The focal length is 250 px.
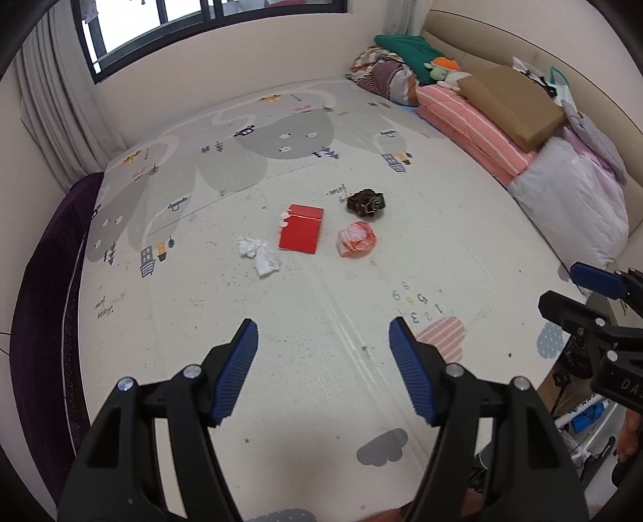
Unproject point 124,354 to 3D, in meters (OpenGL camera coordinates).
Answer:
(-0.507, -0.240, -0.441)

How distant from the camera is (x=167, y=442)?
345mm

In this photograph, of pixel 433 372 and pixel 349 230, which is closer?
pixel 433 372

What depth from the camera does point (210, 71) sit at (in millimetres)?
945

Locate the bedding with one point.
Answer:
[563, 192]

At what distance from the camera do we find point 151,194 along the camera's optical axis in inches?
28.56

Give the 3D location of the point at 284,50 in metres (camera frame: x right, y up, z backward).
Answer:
(-0.220, 1.208, -1.021)

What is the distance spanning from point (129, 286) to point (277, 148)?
0.671 m

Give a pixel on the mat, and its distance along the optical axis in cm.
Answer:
[305, 401], 41.7 cm

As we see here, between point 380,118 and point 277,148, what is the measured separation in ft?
1.624

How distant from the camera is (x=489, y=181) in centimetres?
74.2

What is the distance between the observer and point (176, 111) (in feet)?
3.368

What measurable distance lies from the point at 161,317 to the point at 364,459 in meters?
0.549

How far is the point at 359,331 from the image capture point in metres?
0.490

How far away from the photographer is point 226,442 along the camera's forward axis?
364 mm

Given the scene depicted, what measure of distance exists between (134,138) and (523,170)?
1891mm

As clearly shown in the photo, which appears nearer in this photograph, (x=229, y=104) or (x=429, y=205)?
(x=429, y=205)

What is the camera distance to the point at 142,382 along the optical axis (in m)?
0.410

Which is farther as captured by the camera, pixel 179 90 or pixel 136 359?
pixel 179 90
